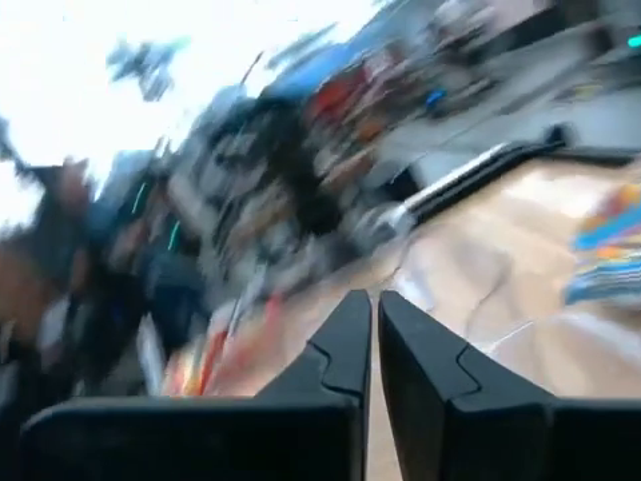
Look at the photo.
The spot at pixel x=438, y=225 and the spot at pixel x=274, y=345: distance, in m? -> 0.33 m
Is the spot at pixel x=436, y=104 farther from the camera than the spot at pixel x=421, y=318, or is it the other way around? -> The spot at pixel x=436, y=104
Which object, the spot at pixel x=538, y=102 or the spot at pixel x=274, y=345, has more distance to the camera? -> The spot at pixel x=538, y=102
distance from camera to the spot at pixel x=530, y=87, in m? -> 3.98 m
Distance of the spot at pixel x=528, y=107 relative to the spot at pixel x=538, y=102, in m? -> 0.10 m
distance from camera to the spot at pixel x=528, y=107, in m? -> 3.83 m
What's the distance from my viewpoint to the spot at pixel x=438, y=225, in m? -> 0.72 m
